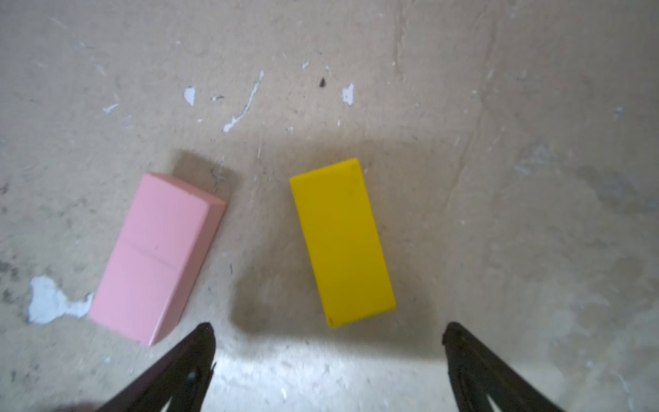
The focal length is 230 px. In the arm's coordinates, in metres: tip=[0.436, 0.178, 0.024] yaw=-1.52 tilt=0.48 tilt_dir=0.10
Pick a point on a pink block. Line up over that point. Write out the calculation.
Pink block: pixel (157, 256)
Going straight down, the gripper lands at: (327, 322)
Gap right in the picture ≈ -0.068 m
Gap up in the picture ≈ 0.032 m
Picture right, in the arm's axes = (cos(yaw), sin(yaw)) = (cos(-1.52), sin(-1.52)) = (0.051, -0.999)
Picture up, in the arm's axes = (-sin(yaw), cos(yaw)) = (0.999, 0.051)
Move = gap right * picture right + gap up * picture up = -0.068 * (0.051, -0.999) + 0.032 * (0.999, 0.051) = (0.029, 0.070) m
Goal = tip + move = (0.436, 0.178) + (0.029, 0.070) = (0.465, 0.248) m
Length of the move = sqrt(0.029^2 + 0.070^2) = 0.076 m
Already lined up (within 0.02 m)? 0.076 >= 0.02, so no
